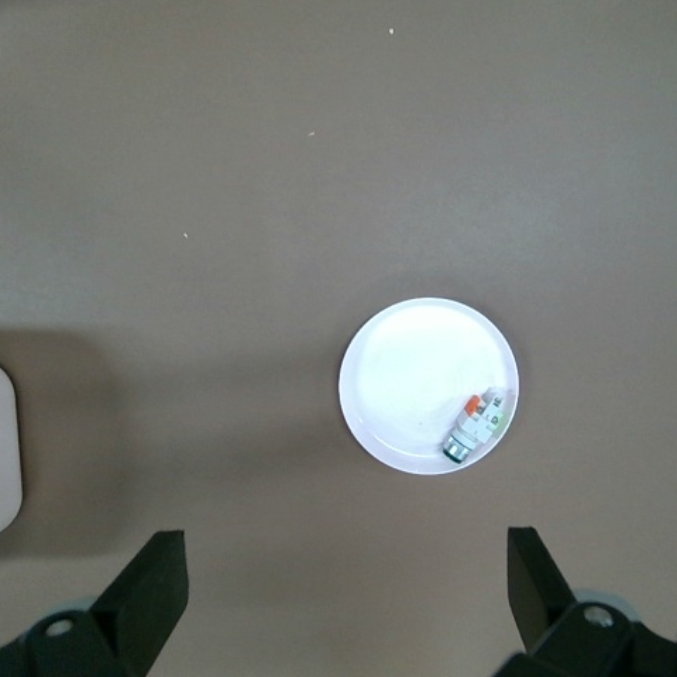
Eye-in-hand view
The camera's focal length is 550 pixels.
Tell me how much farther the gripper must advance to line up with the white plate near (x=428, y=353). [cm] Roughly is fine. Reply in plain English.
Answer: Ignoring sideways offset, the white plate near (x=428, y=353) is ahead of the fingertips along the gripper's axis by 41cm.
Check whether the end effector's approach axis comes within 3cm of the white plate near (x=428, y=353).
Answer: no
